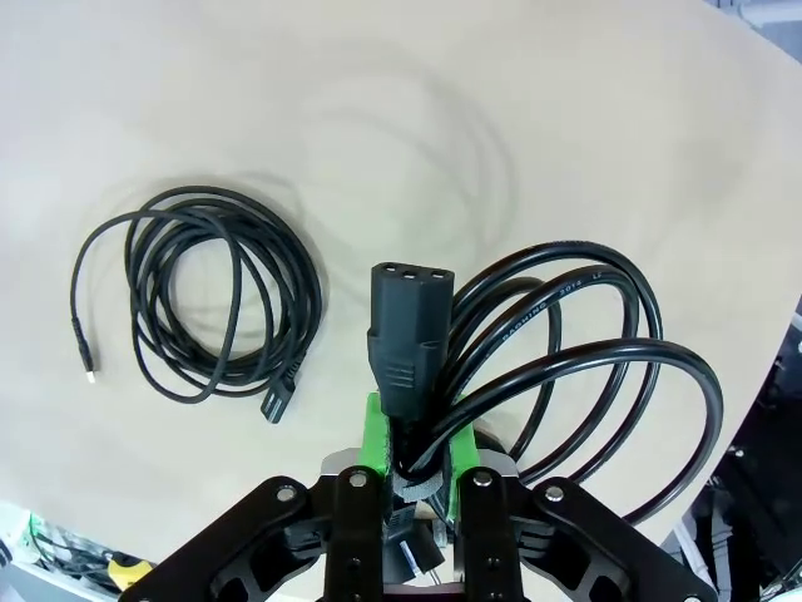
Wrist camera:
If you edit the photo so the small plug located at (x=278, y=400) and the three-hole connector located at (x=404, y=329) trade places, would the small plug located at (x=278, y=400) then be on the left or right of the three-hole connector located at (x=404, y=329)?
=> right
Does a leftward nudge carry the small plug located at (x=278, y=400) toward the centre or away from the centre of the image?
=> away from the centre
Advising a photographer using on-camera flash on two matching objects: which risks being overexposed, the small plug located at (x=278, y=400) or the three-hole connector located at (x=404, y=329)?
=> the three-hole connector
